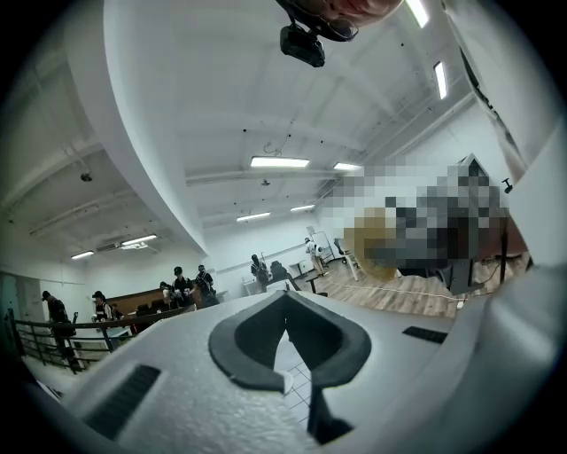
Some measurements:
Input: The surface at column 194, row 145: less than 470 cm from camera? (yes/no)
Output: yes
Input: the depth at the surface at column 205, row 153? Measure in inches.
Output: 90.4 in
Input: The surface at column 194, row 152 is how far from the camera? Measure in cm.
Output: 212.3 cm
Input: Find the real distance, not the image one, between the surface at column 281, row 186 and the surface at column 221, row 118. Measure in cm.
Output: 293.4 cm
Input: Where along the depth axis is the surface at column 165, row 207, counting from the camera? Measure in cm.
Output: 119.4 cm
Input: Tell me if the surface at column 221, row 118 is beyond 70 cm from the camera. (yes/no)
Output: yes
